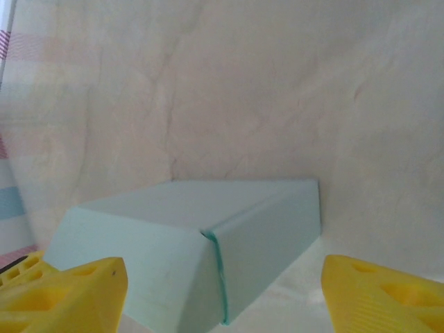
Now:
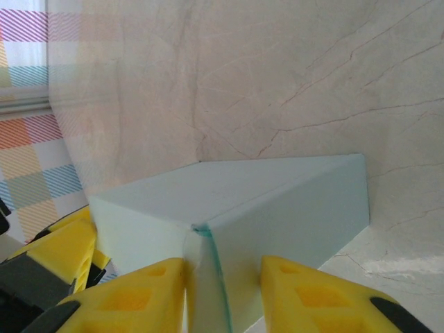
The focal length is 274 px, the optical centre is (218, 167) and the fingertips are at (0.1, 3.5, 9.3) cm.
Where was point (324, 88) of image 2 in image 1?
[279, 125]
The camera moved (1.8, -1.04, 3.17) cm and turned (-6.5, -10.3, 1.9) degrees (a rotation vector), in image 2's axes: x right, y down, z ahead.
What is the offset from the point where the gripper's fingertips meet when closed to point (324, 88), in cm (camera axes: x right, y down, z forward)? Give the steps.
In image 1: (279, 125)
Lens distortion: small, but the point shifts too little to triangulate reliably
Depth ≈ 14.5 cm
Right of the camera = (x − centre x) × depth / focal length = (324 − 218) × 14.5 / 274 = 5.6 cm
Down from the camera = (y − centre y) × depth / focal length = (88 − 167) × 14.5 / 274 = -4.2 cm
From the fingertips = (right, down, depth) − fingertips = (5.6, -4.2, 14.5) − (0.1, 3.5, 9.3) = (5.5, -7.7, 5.2) cm
Between the fingers? no
